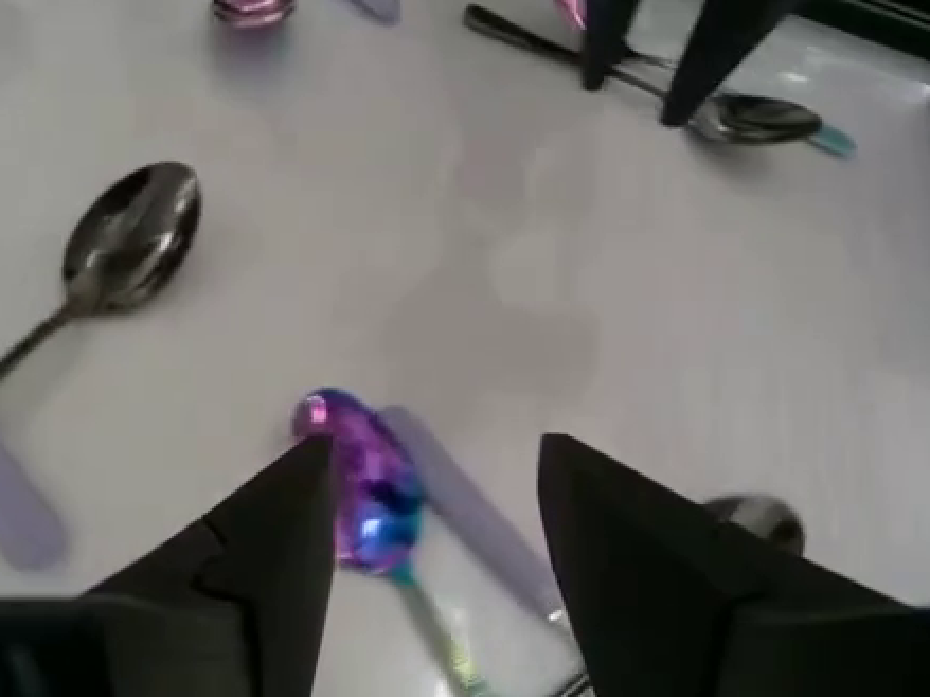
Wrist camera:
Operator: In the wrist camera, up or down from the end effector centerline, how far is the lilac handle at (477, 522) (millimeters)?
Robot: 94 down
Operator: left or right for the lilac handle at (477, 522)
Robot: right
